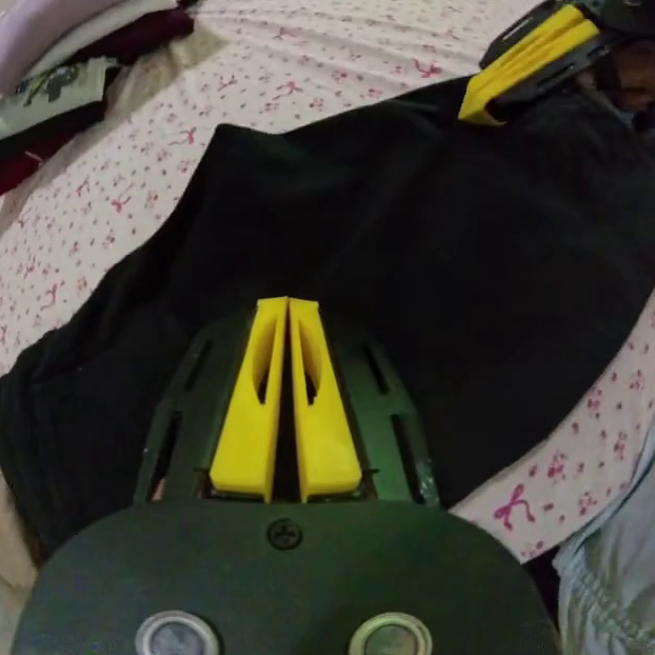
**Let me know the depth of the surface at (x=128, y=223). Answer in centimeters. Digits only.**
23.9

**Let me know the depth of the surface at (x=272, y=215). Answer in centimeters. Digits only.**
18.4

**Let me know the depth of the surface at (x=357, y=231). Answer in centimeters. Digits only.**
18.1

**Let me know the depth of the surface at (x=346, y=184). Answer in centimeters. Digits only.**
18.7

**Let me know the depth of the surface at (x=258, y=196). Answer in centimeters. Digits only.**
18.6

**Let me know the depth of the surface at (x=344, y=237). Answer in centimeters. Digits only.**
18.1

